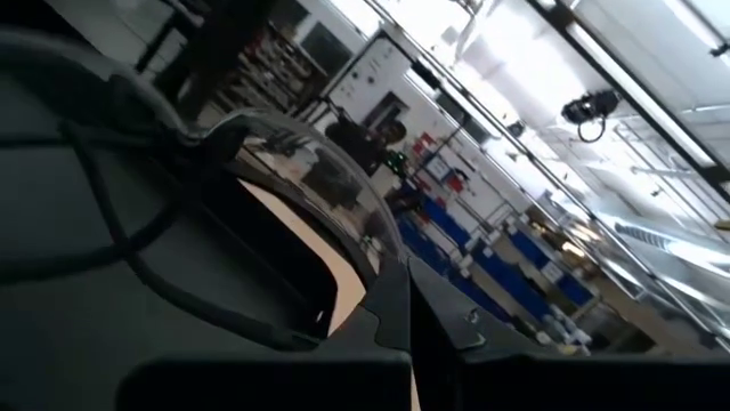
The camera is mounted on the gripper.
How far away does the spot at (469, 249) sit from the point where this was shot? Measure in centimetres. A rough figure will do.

543 centimetres

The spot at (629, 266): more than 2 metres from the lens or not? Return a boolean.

true

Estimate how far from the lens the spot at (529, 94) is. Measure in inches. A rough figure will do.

199 inches

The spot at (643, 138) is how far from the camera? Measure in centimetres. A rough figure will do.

410 centimetres

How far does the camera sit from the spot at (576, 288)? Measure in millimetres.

5021 millimetres

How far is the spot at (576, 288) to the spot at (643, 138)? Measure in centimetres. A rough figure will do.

210 centimetres

